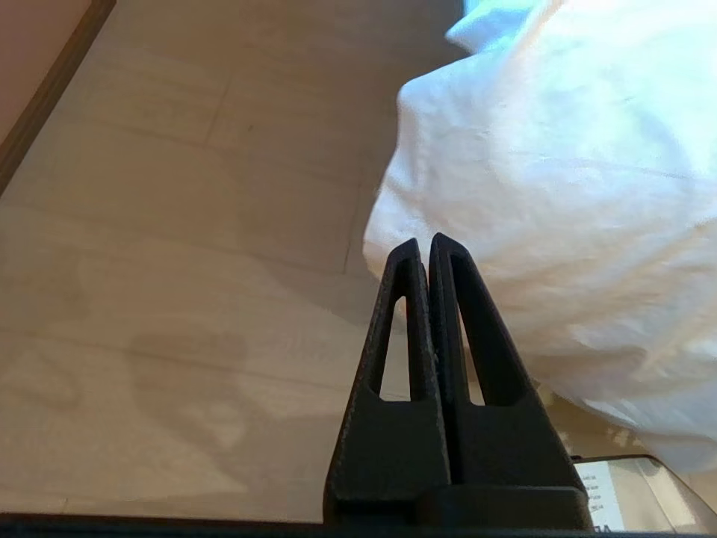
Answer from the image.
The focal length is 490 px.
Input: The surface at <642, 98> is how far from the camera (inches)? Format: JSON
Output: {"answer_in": 13.6}
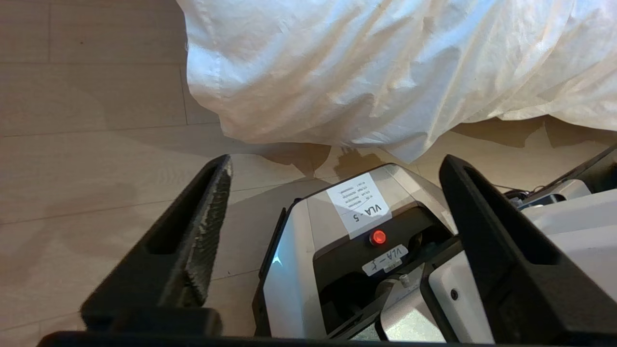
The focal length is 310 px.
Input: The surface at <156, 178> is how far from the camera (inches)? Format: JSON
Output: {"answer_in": 29.0}
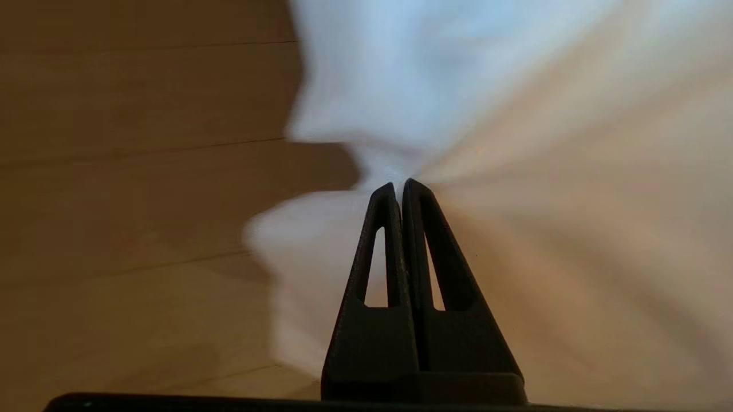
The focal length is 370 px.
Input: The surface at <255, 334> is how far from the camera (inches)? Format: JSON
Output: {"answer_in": 24.8}
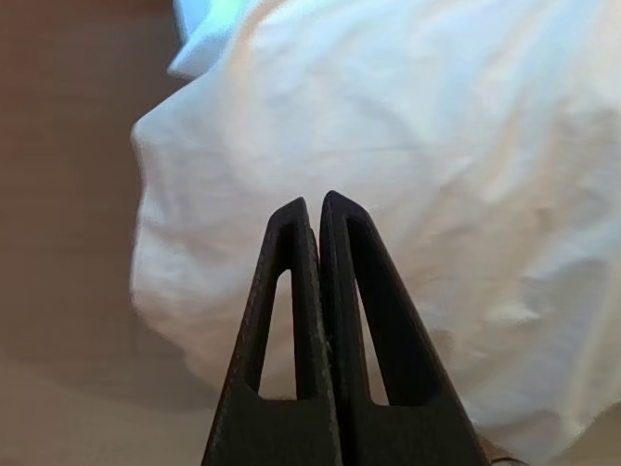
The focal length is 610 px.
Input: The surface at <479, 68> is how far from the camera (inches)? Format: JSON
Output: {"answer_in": 19.2}
